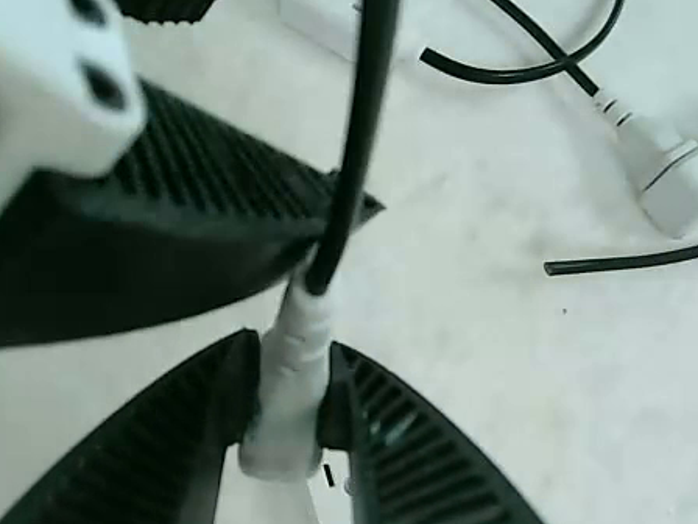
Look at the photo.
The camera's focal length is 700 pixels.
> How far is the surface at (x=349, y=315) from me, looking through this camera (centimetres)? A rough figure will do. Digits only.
24
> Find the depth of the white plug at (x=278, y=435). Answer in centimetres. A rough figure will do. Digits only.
13
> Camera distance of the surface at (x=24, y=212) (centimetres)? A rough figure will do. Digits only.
6
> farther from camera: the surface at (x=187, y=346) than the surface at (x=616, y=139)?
no
